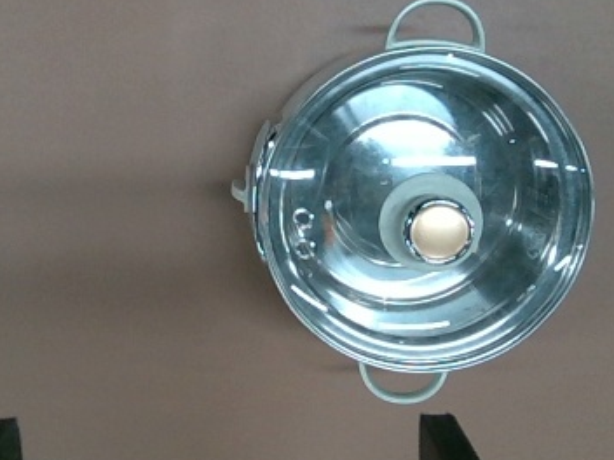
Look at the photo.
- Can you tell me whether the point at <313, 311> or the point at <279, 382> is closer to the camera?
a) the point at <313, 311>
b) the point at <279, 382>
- a
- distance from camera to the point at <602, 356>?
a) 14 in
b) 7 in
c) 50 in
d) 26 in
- d
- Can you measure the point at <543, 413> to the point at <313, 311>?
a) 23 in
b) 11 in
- b
